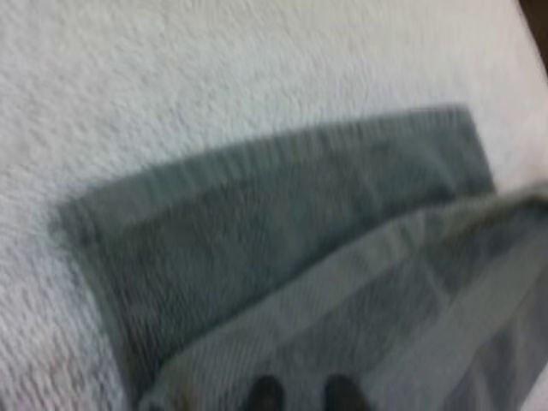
Distance of the spot at (x=151, y=71) from the lens (cm)?
Answer: 17.8 centimetres, roughly.
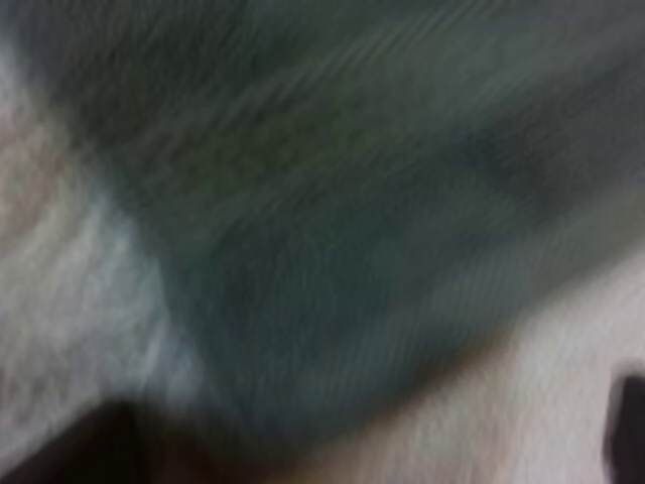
Distance of the spot at (x=55, y=47) from the lens (cm)?
Answer: 11.6 centimetres, roughly.
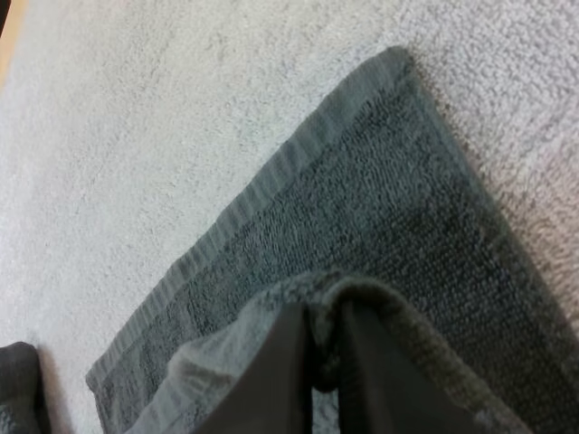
Distance of the spot at (x=120, y=178) from the lens (cm)?
Answer: 31.0 centimetres, roughly.
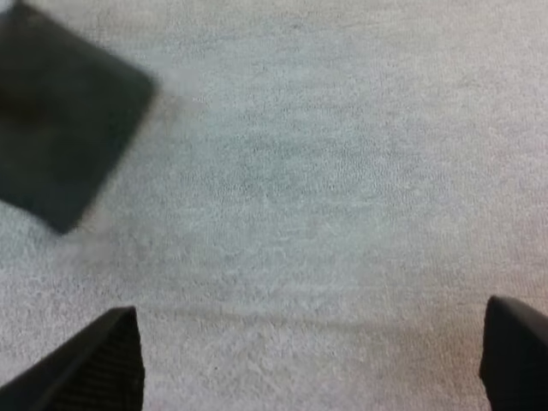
Distance of the spot at (x=347, y=207) from the lens (cm)?
Answer: 40.0 centimetres, roughly.
